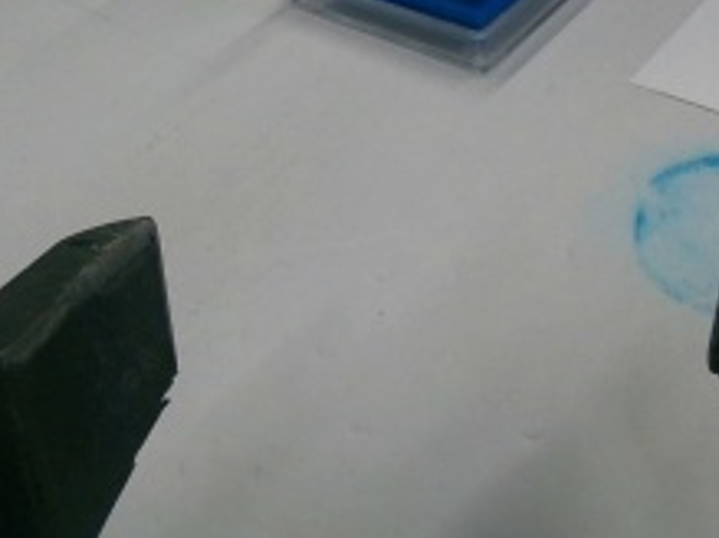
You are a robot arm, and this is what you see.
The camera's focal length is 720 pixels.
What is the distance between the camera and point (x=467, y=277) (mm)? 167 mm
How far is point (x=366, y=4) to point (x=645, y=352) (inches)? 5.7 in
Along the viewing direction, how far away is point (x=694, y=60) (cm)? 19.5 cm
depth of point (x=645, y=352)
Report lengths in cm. 14.4 cm
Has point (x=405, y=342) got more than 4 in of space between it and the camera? yes
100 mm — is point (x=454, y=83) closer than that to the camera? no
